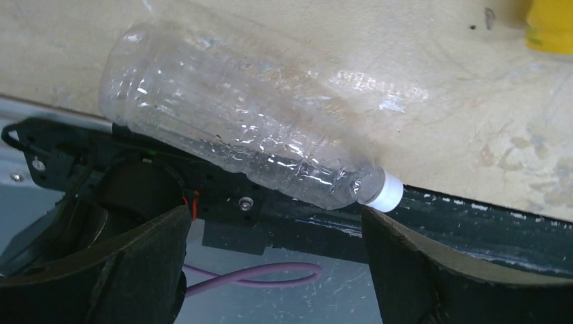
The sideways correction needed to align the end effector with the yellow bottle @ (550, 16) is fourteen centimetres to the right.
From the lens, the yellow bottle @ (550, 16) is about fourteen centimetres away.
